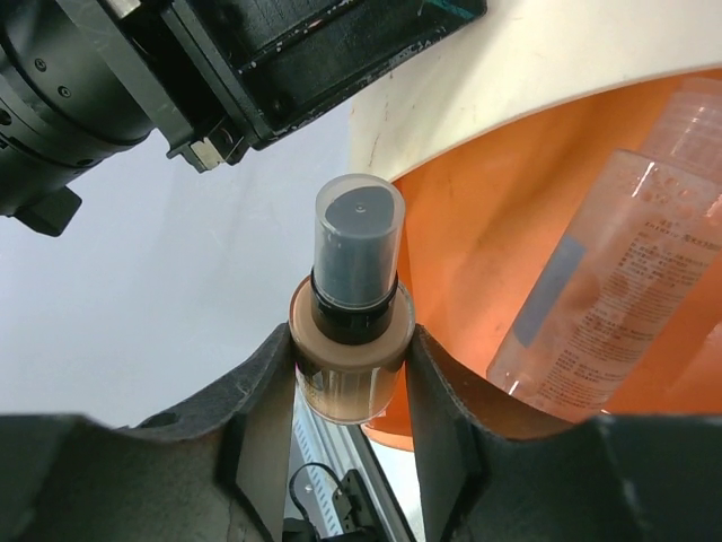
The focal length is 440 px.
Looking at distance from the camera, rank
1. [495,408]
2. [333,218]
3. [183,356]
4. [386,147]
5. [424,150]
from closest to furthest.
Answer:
[495,408]
[333,218]
[424,150]
[386,147]
[183,356]

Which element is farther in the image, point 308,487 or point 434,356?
point 308,487

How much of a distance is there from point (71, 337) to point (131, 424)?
195mm

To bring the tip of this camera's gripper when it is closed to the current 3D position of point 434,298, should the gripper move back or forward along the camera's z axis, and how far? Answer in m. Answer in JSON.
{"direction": "forward", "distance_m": 0.103}

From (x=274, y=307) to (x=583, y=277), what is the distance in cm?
55.5

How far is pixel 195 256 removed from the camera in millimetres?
558

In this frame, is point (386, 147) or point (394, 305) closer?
point (394, 305)

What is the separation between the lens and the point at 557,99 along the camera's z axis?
0.126 meters

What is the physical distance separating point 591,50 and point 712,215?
0.058m

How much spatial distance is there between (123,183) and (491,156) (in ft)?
1.328

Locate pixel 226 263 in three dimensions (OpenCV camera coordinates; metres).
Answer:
(-0.175, -0.011, 0.581)

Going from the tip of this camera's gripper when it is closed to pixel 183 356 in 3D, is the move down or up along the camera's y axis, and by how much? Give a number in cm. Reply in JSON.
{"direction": "down", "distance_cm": 10.2}

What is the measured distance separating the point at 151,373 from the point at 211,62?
1.970 feet

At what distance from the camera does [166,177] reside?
486 mm

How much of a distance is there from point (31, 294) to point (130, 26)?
498 millimetres

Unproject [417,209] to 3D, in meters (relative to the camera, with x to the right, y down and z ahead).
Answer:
(0.036, -0.038, 0.268)

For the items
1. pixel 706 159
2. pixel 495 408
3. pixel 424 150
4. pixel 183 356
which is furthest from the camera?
pixel 183 356

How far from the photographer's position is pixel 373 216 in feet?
0.327

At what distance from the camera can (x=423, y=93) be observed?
0.550 ft

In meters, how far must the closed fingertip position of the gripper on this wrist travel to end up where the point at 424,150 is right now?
0.071

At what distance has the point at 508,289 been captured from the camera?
0.693 feet

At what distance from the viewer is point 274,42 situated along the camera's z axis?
5.51 inches

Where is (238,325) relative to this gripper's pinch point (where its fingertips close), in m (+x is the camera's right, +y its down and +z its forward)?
(-0.176, 0.058, 0.503)

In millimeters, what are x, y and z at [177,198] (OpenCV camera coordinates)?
(-208, -85, 505)

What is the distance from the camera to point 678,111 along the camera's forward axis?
12.5 cm

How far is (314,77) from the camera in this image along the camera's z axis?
0.148 meters
